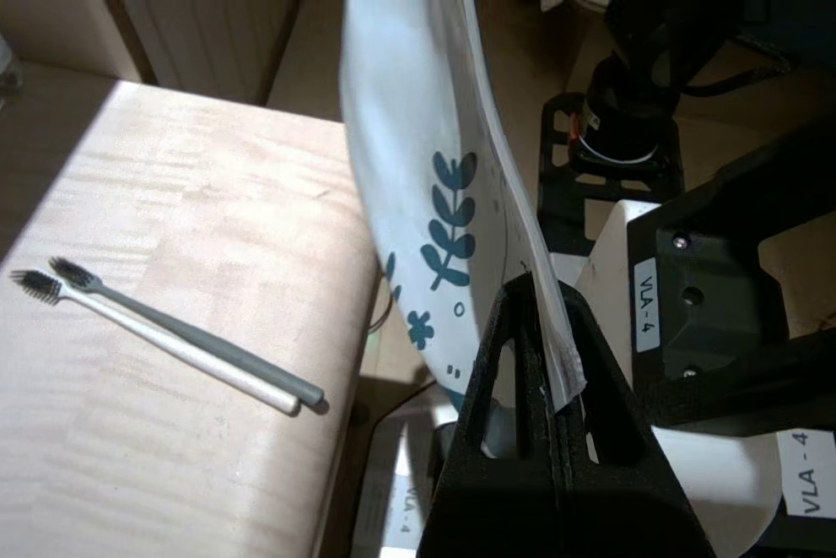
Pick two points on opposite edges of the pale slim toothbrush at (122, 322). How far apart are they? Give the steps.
Real size ~ 17.9 cm
Endpoints: (13, 272), (299, 405)
Apparent size = sqrt((299 - 13)**2 + (405 - 272)**2) = 315 px
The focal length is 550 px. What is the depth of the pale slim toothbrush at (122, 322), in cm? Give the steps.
Depth = focal length * real size / apparent size = 550 * 17.9 / 315 = 31.3 cm
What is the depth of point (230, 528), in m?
0.28
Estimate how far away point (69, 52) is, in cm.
38.4
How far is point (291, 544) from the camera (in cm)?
28.9
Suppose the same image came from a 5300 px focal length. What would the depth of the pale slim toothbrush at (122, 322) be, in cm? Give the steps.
Depth = focal length * real size / apparent size = 5300 * 17.9 / 315 = 301.2 cm
